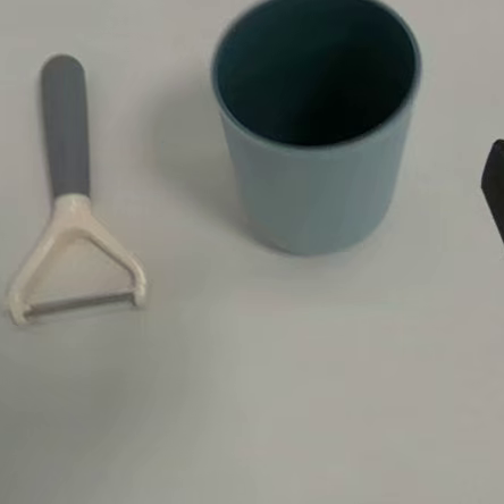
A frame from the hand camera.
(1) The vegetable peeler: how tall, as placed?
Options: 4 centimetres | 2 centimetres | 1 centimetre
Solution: 2 centimetres
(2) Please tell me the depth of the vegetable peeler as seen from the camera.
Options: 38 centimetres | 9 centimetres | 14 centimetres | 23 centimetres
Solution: 38 centimetres
